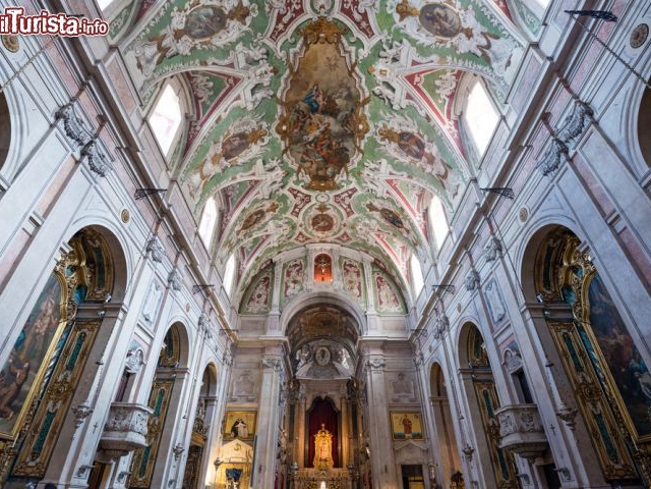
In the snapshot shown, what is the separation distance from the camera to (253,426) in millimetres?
17490

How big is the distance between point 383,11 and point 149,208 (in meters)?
8.43

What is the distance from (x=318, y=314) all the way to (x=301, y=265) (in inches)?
180

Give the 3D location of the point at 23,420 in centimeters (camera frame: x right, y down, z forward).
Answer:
(-578, 336, 735)

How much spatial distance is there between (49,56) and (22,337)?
16.8ft

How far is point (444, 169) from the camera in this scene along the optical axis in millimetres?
13361

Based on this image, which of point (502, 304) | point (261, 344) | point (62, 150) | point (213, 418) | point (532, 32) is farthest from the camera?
point (261, 344)

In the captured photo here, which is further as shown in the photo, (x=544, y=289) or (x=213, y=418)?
(x=213, y=418)

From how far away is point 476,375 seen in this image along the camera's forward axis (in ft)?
42.0

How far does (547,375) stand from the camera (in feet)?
26.6

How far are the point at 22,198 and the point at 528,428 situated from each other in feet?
34.4

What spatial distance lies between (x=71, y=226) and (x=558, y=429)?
33.6ft

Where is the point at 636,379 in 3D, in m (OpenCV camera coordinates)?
(5.49, 2.38, 6.86)

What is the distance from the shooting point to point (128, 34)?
8.58 metres

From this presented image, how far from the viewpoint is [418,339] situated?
1855 cm

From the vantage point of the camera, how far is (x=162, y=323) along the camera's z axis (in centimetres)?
1110

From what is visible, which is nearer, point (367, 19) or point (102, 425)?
point (102, 425)

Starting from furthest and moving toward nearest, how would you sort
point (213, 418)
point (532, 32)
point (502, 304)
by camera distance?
1. point (213, 418)
2. point (502, 304)
3. point (532, 32)

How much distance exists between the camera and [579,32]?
6923 mm

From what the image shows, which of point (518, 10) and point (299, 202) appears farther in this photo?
point (299, 202)

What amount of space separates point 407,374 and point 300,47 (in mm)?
15129

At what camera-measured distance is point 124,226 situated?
30.3 feet

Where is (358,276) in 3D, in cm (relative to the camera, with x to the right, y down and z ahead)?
(190, 184, 2220)
